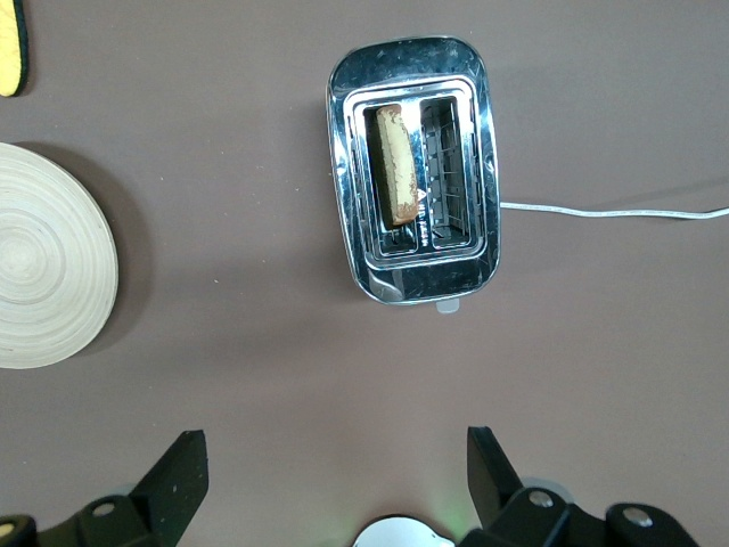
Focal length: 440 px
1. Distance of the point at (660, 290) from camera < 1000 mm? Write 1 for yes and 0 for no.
1
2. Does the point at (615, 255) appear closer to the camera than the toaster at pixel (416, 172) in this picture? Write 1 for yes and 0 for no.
0
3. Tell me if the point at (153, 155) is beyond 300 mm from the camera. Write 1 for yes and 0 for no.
1
